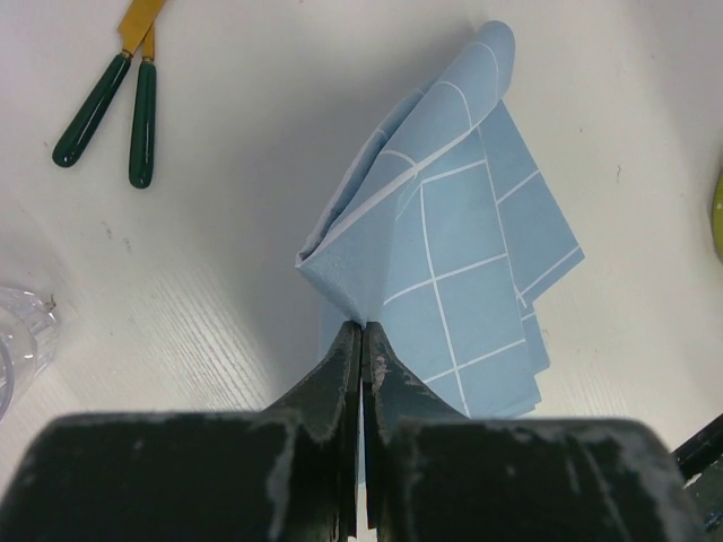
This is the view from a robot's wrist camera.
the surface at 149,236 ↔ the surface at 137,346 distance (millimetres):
79
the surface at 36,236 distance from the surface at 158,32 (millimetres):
159
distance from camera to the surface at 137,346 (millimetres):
312
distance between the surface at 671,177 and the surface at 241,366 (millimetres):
441
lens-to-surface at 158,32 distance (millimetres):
295
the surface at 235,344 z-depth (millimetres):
331
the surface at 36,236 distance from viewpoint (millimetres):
287
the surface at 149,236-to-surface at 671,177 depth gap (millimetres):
126
